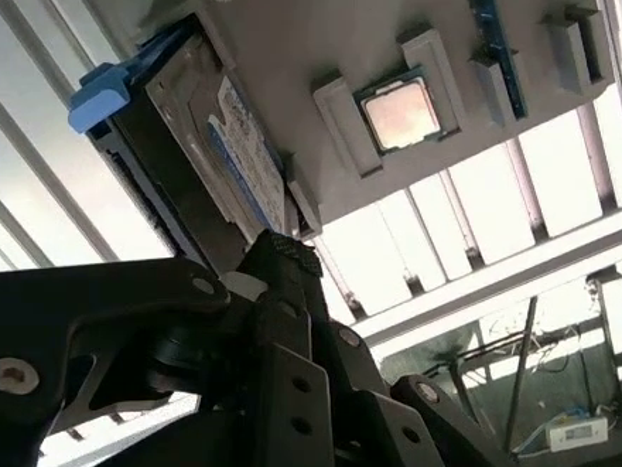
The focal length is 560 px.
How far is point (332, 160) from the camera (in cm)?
30.6
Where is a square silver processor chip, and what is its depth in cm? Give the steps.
Location: (399, 111)
Edges: (389, 86), (413, 143)
Apparent size = √((413 - 389)² + (143 - 86)²) = 62 px
Real size ≈ 3.2 cm
Depth = focal length × real size / apparent size = 560 × 3.2 / 62 = 28.9 cm
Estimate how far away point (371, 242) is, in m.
0.34
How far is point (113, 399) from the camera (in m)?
0.11
